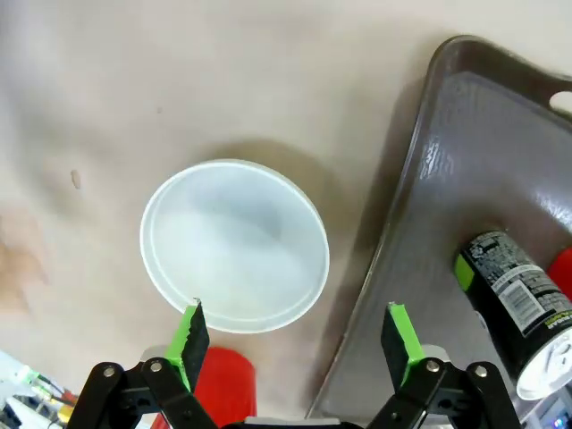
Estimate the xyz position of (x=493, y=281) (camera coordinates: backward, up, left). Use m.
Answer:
(-0.160, -0.035, -0.121)

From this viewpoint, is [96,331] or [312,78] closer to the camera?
[312,78]

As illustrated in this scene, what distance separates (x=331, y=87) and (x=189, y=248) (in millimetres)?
151

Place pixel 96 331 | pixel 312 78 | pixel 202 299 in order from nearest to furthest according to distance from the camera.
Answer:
pixel 312 78
pixel 202 299
pixel 96 331

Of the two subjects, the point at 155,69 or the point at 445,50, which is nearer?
the point at 445,50

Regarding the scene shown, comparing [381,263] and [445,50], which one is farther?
[381,263]

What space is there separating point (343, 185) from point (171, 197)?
109 millimetres

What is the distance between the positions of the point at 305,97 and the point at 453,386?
169 millimetres

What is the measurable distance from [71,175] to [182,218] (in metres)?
0.106

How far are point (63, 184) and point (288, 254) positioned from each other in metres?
0.196

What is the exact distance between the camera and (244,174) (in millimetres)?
209

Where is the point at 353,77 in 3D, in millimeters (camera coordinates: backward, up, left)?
(-179, 86, -40)

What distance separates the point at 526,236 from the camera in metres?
0.205

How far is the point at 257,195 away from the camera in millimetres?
215

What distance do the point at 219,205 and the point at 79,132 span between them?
0.415 ft

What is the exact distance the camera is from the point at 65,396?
1.922 feet

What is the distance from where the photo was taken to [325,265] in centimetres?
17.9

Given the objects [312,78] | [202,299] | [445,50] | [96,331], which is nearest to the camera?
[445,50]

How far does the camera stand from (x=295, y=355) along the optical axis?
10.82 inches

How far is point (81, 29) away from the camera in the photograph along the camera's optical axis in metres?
0.173

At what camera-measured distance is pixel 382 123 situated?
0.619 ft

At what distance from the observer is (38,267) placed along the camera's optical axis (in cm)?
26.8

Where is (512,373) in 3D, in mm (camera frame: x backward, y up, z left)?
(-120, -75, -111)
